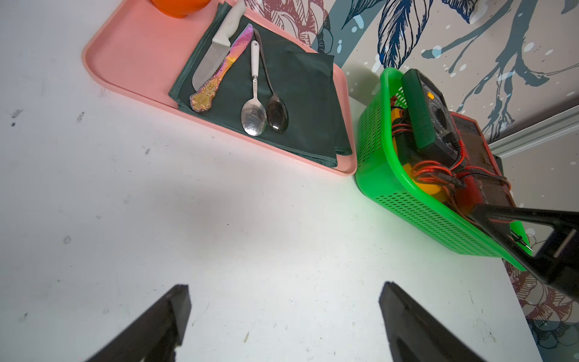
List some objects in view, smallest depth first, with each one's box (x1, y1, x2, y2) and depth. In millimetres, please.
- pink tray: [82, 0, 357, 176]; 248 mm
- green multimeter: [401, 69, 459, 167]; 255 mm
- colorful patterned knife: [190, 24, 254, 113]; 255 mm
- metal spoon: [241, 40, 267, 136]; 281 mm
- green plastic basket: [355, 68, 524, 270]; 303 mm
- knife with white handle: [192, 0, 246, 91]; 304 mm
- metal spoon: [254, 28, 289, 133]; 308 mm
- dark green cloth napkin: [169, 4, 352, 167]; 337 mm

